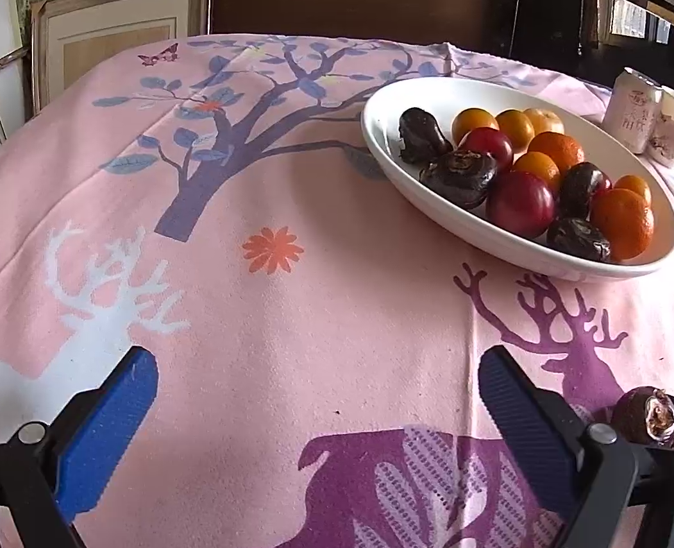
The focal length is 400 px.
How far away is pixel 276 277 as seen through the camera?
19.5 cm

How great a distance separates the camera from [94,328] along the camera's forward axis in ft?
0.530

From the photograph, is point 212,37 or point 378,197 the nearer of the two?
point 378,197

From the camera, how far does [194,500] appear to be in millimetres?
120

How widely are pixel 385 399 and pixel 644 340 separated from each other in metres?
0.165

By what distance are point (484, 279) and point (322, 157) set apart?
141 millimetres

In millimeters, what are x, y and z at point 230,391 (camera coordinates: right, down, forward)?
(-43, 49, 153)

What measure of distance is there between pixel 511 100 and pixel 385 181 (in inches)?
7.59

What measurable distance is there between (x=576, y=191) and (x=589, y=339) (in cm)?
9.2

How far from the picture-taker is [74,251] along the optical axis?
189mm

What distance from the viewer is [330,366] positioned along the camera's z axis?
0.543 ft

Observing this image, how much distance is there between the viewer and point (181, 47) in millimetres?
445

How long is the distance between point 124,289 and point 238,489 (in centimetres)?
11.5

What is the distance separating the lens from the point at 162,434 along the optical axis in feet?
0.446

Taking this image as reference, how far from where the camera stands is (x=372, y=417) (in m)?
0.151

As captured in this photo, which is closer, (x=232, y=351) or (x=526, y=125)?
(x=232, y=351)

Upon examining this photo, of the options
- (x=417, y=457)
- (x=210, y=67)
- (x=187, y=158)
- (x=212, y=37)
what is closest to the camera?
(x=417, y=457)

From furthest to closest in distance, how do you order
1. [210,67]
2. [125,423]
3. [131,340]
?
[210,67], [131,340], [125,423]

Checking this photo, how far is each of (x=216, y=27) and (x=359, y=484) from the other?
117.2cm

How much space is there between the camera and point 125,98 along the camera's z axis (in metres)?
0.332

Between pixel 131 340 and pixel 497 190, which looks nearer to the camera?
pixel 131 340

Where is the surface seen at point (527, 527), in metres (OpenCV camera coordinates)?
(0.075, 0.101, 0.118)

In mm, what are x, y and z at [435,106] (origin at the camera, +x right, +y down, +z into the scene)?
(88, -144, 316)
